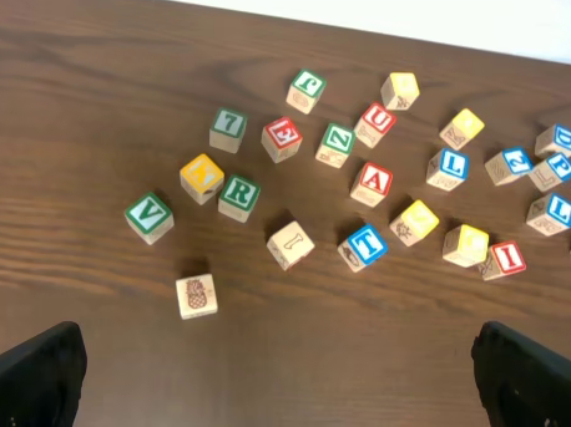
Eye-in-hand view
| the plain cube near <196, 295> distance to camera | 332 mm. |
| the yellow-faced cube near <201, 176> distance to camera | 373 mm. |
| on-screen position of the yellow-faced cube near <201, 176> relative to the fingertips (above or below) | Above. |
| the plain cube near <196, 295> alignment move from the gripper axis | 65 mm to the left, then 142 mm down. |
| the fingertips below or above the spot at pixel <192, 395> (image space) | Above. |
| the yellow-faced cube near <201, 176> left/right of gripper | Left. |
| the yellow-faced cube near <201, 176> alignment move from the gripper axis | 68 mm to the left, then 69 mm down. |
